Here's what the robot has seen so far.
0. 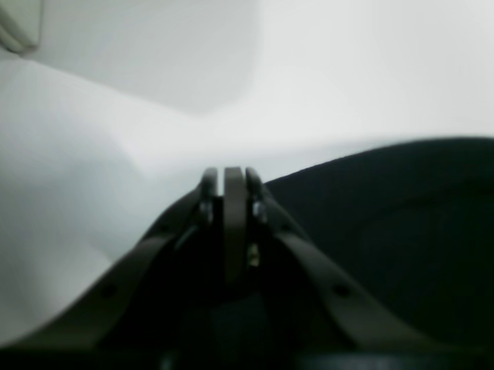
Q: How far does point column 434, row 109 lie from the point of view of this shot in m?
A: Along the camera's viewing axis, point column 434, row 109 is 0.215 m out.
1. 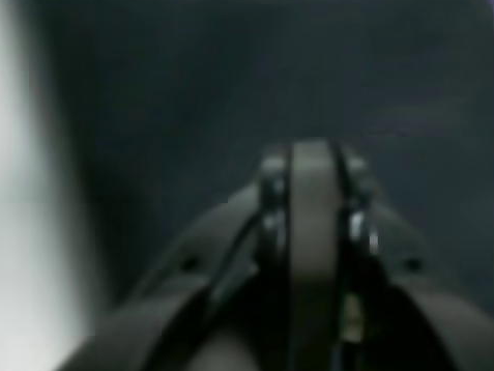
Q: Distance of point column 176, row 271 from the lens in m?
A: The range from the camera to point column 176, row 271 is 0.087 m.
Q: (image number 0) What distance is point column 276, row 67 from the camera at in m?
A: In camera coordinates, point column 276, row 67 has a depth of 0.221 m.
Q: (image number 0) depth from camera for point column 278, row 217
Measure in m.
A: The distance between the lens and point column 278, row 217 is 0.091 m.
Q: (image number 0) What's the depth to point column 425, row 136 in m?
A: Point column 425, row 136 has a depth from the camera of 0.211 m.
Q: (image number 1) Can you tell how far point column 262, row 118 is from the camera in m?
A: Seen from the camera, point column 262, row 118 lies at a depth of 0.216 m.
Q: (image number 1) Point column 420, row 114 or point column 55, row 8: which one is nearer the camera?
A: Between point column 55, row 8 and point column 420, row 114, the nearer to the camera turns out to be point column 55, row 8.
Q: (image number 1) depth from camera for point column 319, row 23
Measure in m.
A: Along the camera's viewing axis, point column 319, row 23 is 0.224 m out.
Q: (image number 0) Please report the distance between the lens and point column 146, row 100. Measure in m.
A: The distance from the camera to point column 146, row 100 is 0.215 m.
